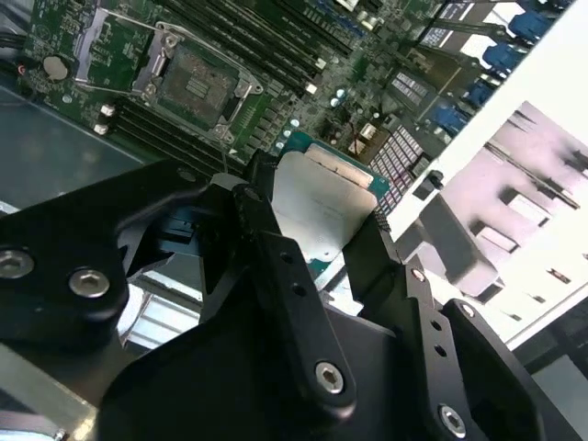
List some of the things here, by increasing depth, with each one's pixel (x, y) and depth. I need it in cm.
blue connector: [530, 26], 18.2 cm
blue connector: [503, 58], 19.4 cm
blue connector: [480, 92], 20.2 cm
blue connector: [451, 119], 21.5 cm
black ram slot: [190, 16], 30.1 cm
black ram slot: [251, 22], 30.4 cm
black ram slot: [342, 47], 30.8 cm
green motherboard: [193, 82], 32.7 cm
black ram slot: [162, 135], 35.3 cm

